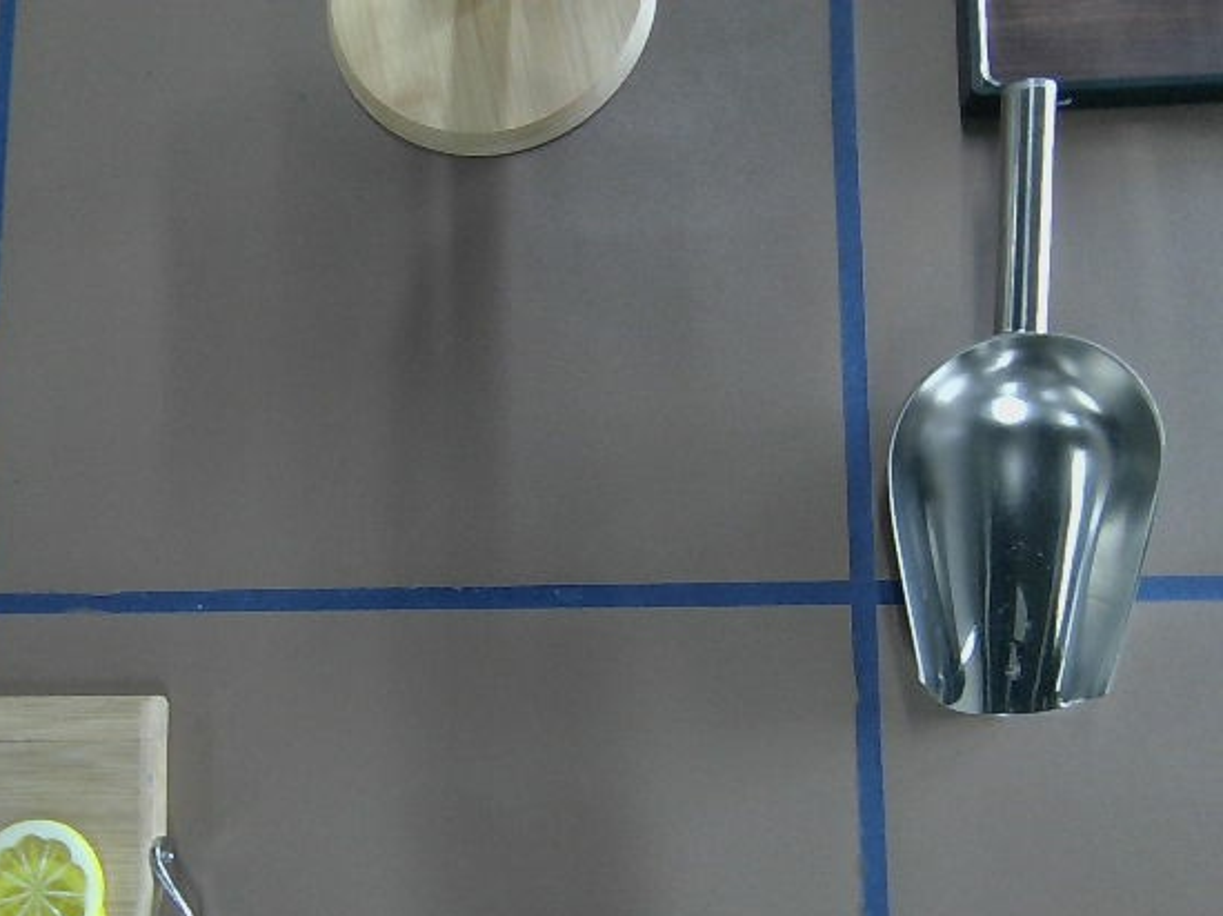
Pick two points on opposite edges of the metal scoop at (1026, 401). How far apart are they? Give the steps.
Real size ≈ 23.7 cm
Edges: (1026, 81), (1026, 712)
Size in pixels = 712 − 81 = 631 px
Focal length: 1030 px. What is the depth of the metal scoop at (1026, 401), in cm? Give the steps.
Distance from the camera = focal length × real size ÷ size in pixels = 1030 × 23.7 ÷ 631 = 38.7 cm
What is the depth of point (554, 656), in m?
0.440
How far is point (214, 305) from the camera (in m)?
0.479
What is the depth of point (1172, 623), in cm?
40.7
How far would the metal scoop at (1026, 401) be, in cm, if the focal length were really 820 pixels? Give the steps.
Distance from the camera = focal length × real size ÷ size in pixels = 820 × 23.7 ÷ 631 = 30.8 cm
